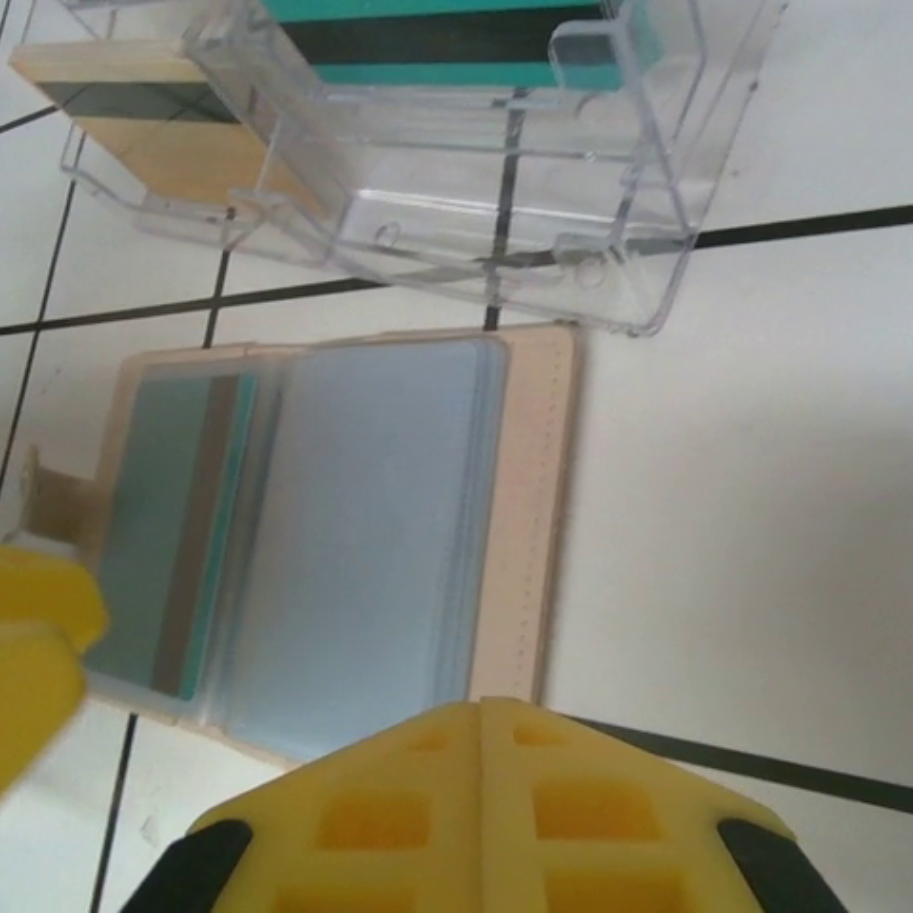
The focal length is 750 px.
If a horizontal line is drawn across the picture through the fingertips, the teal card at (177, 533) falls above it.
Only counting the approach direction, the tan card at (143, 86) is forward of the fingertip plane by 14.2 centimetres.
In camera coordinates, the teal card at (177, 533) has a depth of 21.2 centimetres.
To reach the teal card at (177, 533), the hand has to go left.
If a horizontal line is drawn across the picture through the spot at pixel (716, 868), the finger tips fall above it.
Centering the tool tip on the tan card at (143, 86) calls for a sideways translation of 8.4 centimetres to the left.
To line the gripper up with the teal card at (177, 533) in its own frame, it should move 8.4 centimetres to the left and 3.9 centimetres down.
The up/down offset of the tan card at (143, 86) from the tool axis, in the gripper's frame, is 7.4 centimetres up.
